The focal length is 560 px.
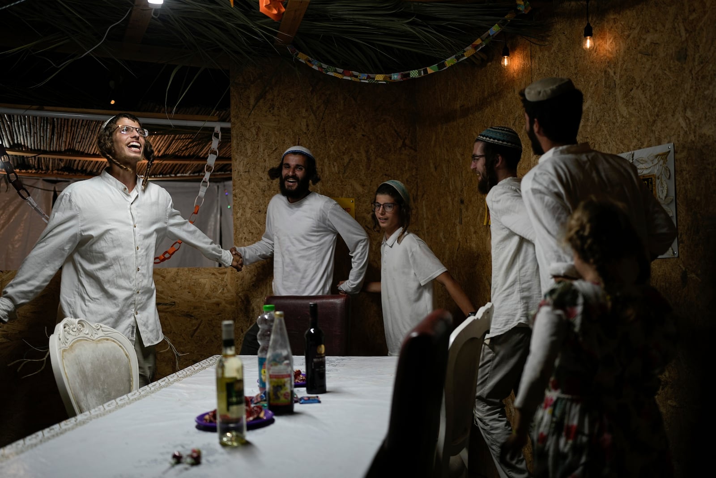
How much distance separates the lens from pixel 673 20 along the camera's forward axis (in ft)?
7.00

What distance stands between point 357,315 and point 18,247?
3306 mm

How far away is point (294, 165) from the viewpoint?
344cm

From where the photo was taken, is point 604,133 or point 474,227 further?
point 474,227

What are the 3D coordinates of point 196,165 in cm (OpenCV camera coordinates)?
(-161, -73, 555)

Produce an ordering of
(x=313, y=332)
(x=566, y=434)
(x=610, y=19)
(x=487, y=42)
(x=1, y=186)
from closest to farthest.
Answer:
1. (x=566, y=434)
2. (x=313, y=332)
3. (x=610, y=19)
4. (x=487, y=42)
5. (x=1, y=186)

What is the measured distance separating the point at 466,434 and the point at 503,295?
60 centimetres

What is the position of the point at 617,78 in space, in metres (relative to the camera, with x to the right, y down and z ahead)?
(1.13, -0.70, 2.41)

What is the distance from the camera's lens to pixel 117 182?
112 inches

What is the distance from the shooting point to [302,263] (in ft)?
11.3

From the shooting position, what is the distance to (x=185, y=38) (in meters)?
3.36

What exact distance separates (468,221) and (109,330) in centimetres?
213

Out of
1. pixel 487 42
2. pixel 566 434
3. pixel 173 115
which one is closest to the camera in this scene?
pixel 566 434

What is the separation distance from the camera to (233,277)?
3.71 m

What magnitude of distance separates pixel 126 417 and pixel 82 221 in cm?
149

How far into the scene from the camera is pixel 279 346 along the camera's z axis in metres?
1.48

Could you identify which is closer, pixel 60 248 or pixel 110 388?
pixel 110 388

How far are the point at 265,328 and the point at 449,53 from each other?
2185 millimetres

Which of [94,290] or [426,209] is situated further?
[426,209]

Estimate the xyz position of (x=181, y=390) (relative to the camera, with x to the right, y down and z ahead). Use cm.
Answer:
(-57, 49, 180)

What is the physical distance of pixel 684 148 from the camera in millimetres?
2098

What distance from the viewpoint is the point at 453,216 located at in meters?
3.59

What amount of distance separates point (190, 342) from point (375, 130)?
192cm
